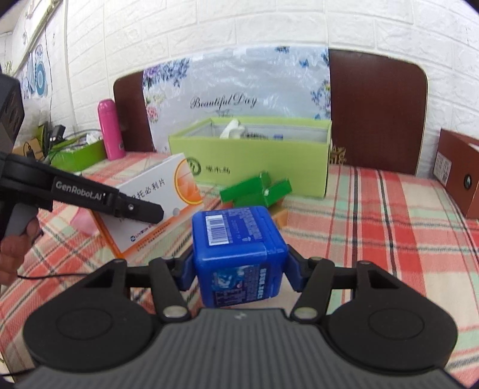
Question: Please work out how wide the blue cube-shaped container @ column 238, row 251 is. Roughly is fine.
Answer: 5 cm.

Question: Which is closer to the camera if you compare the pink bottle @ column 110, row 130 and the blue cube-shaped container @ column 238, row 251?
Answer: The blue cube-shaped container.

Question: Please report the distance between the lens and the green tray @ column 79, row 154. Roughly is fine.
Answer: 55 cm.

